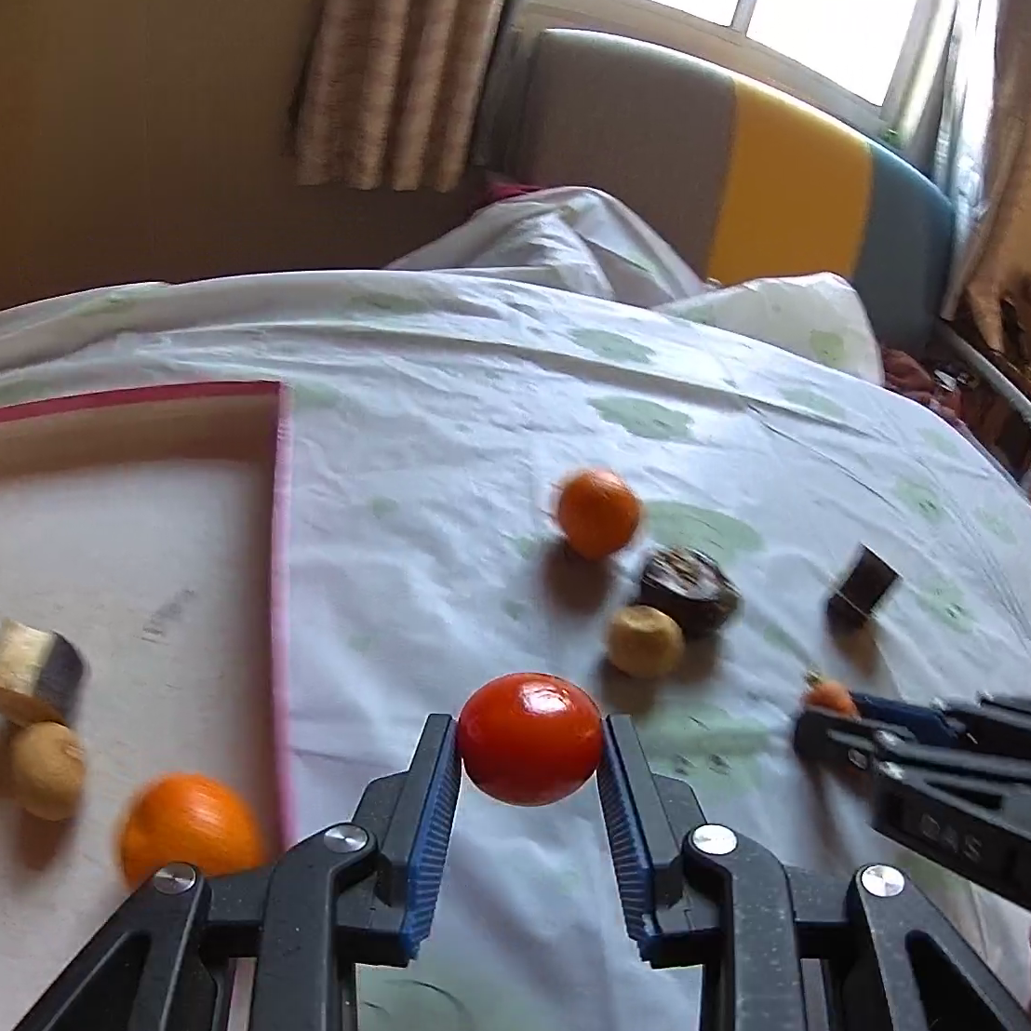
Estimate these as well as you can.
**Question:** If a cursor moved straight across the picture from right to left, would it pass the dark wrinkled fruit near (687,585) before the tomato near (527,732)?
a. no
b. yes
**Answer:** b.

**Question:** If the two objects were actually the same size, which would look bigger in the image, the small tan fruit near (645,640) or the tomato near (527,732)?
a. the tomato
b. the small tan fruit
**Answer:** a.

**Question:** With x increasing to the right across the image, is the x-coordinate of the dark wrinkled fruit near (687,585) less than that of the tomato near (527,732)?
a. no
b. yes
**Answer:** a.

**Question:** Which direction of camera yaw, right or left, would bring the tray near (123,522) closer to the middle of the image?
a. left
b. right
**Answer:** a.

